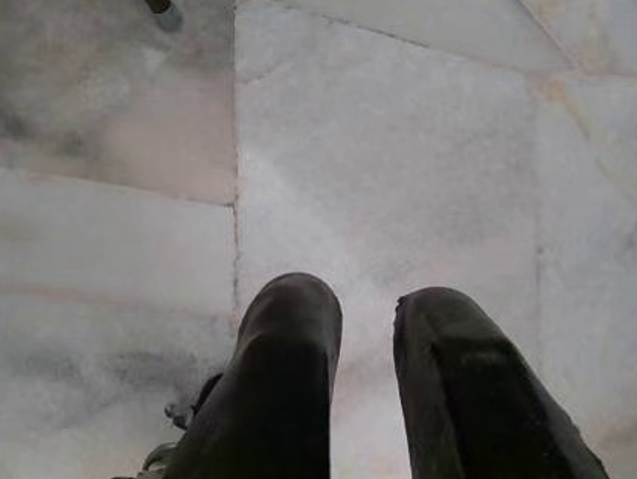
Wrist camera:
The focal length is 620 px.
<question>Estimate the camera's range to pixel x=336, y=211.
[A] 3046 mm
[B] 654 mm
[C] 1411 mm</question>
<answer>B</answer>
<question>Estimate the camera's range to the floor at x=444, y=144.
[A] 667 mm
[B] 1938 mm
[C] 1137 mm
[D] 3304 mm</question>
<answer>A</answer>
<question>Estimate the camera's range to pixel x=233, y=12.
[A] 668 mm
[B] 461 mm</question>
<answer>A</answer>
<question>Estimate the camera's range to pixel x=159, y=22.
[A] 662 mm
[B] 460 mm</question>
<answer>A</answer>
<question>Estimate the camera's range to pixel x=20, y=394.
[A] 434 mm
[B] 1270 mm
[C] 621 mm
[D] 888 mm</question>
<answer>C</answer>
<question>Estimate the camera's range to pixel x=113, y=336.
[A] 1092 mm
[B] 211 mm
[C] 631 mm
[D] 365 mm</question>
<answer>C</answer>
